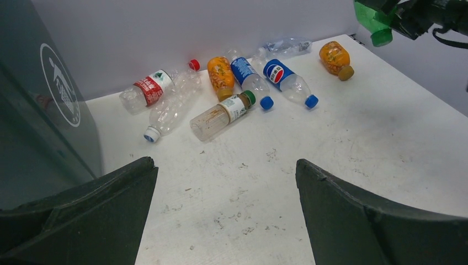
**Question:** A robot computes the horizontal offset from the green cap near (382, 38) to the bottle near (213, 120) in image pixels, with x increasing rightward. Is that offset positive or negative?
**Answer:** negative

**Question:** Does nudging the green cap near (382, 38) on its right side, as the camera sees it, move it farther or closer, relative to the bottle near (213, 120)?
**Answer:** closer

